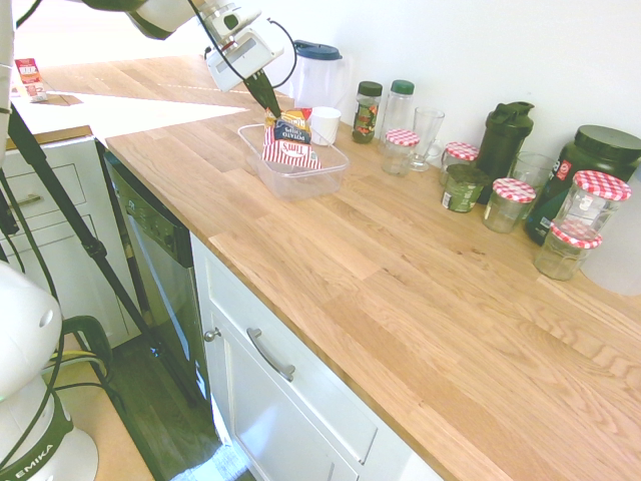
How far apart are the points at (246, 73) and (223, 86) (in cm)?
8.4
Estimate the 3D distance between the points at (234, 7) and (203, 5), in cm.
8.3
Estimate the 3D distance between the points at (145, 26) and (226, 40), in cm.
15.5
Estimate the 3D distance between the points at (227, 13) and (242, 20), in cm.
3.9
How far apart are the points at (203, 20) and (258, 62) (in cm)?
12.4
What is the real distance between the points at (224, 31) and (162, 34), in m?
0.113
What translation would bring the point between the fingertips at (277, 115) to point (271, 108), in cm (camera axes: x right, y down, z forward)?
-1.1, -0.9, -1.8
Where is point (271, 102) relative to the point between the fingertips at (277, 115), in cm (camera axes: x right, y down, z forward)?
-1.0, -1.9, -2.5
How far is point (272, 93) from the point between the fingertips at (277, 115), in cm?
4.6
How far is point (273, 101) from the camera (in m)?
0.823
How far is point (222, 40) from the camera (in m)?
0.755
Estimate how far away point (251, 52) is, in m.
0.753
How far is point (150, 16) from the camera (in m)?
0.640
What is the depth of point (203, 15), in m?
0.728
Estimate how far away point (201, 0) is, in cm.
65.5
